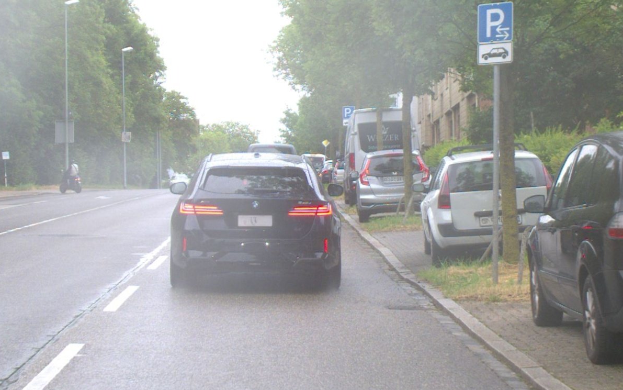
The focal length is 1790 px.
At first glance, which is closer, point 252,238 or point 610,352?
point 610,352

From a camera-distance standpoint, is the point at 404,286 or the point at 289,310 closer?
the point at 289,310

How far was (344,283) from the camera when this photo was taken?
1881 cm

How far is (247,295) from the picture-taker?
1871 centimetres

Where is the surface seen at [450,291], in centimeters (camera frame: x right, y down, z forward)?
(151, 104, 1951)

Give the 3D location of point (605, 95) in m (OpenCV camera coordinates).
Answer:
(8.17, -2.75, 50.01)

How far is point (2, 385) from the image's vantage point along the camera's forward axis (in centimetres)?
1147

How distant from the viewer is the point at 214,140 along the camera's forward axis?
1875 cm

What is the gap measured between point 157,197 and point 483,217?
220 inches

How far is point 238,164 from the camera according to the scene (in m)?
18.7

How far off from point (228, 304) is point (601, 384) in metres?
6.96

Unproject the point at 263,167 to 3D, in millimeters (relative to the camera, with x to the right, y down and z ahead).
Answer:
(-498, -287, 18772)

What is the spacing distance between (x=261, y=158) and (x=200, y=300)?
5.29ft

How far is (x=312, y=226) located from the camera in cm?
1870

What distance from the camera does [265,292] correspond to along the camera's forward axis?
61.6 ft

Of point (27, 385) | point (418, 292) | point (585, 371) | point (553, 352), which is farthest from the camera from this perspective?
point (418, 292)

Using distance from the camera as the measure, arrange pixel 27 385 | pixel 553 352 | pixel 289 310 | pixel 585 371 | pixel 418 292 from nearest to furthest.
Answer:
pixel 27 385 < pixel 585 371 < pixel 553 352 < pixel 289 310 < pixel 418 292

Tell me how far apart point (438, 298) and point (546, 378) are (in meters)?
6.82

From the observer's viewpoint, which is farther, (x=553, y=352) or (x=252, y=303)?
(x=252, y=303)

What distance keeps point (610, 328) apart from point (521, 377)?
2.29 ft

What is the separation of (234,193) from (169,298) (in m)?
1.27

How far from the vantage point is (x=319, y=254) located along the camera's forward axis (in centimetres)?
1875

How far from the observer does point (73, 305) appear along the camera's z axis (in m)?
17.6
